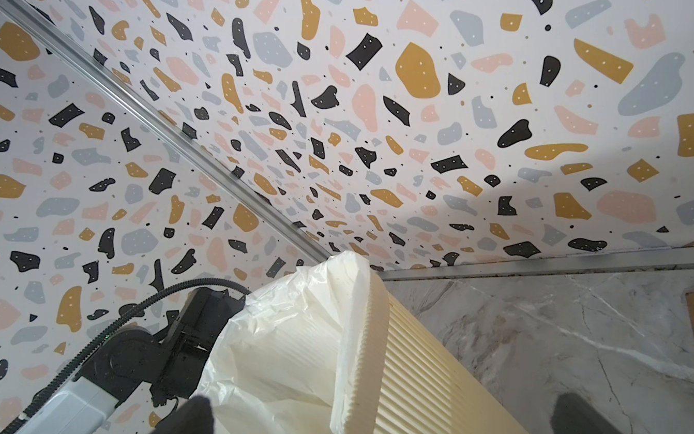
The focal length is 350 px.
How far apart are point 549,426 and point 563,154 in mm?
289

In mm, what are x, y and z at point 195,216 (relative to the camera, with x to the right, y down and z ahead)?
(-335, -2, 828)

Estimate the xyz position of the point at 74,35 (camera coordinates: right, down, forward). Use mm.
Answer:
(-511, -322, 719)

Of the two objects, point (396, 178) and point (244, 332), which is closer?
point (244, 332)

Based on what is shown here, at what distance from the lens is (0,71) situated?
2.293 feet

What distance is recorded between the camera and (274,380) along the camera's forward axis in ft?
1.291

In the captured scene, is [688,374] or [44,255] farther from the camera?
[44,255]

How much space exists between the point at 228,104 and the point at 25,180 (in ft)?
1.298

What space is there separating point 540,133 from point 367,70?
221mm

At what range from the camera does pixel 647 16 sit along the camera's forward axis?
25.1cm

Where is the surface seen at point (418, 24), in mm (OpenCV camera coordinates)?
(78, -190, 360)

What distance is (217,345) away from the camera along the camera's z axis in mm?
381

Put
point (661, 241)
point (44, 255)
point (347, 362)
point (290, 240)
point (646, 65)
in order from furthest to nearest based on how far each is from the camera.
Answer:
1. point (290, 240)
2. point (44, 255)
3. point (661, 241)
4. point (646, 65)
5. point (347, 362)

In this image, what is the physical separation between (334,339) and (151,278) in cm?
55.7

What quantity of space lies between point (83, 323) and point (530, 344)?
2.572 ft

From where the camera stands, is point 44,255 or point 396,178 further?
point 44,255

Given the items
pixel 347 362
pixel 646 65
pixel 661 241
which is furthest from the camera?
pixel 661 241

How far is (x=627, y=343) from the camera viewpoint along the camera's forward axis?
352 millimetres

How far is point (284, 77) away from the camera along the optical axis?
52.4 centimetres

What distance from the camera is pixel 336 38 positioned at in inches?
16.79

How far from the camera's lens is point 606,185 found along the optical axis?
38.1 cm

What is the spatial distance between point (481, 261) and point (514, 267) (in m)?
0.086

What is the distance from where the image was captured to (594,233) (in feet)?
1.449
